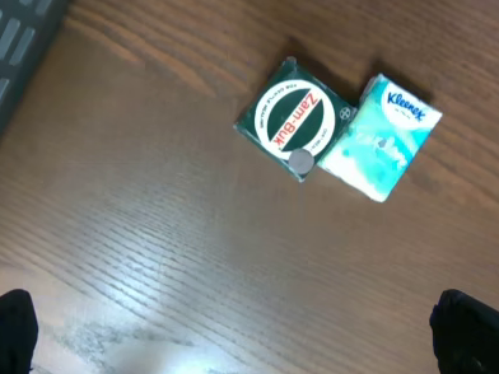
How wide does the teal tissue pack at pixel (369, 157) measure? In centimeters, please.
Probably around 4.8 centimeters.
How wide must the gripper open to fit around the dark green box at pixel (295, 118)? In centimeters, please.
Around 6.1 centimeters, I'd say.
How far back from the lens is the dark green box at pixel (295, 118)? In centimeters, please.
28.5 centimeters or so.
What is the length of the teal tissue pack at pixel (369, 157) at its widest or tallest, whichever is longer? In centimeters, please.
Probably 7.4 centimeters.
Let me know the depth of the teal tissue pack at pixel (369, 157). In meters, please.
The camera is 0.280 meters from the teal tissue pack at pixel (369, 157).
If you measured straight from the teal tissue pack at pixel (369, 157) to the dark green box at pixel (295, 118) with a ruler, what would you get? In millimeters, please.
That's roughly 56 millimeters.
